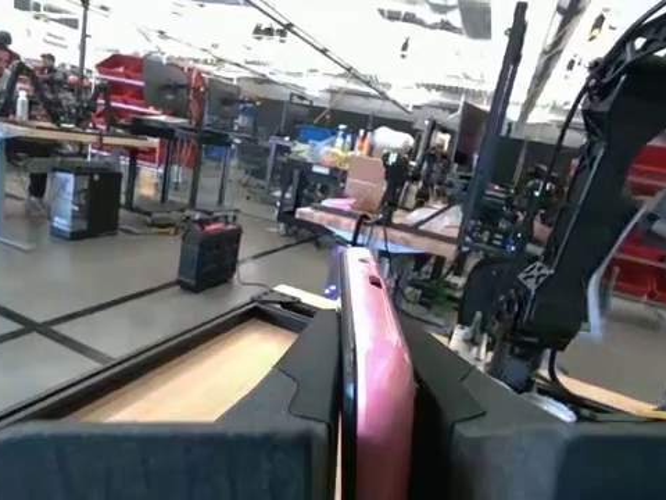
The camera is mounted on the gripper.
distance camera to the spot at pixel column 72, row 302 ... 92 in
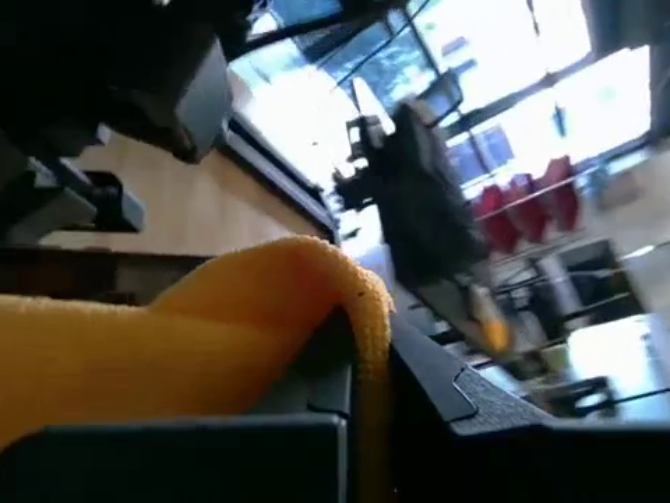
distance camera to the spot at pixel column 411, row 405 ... 3 in
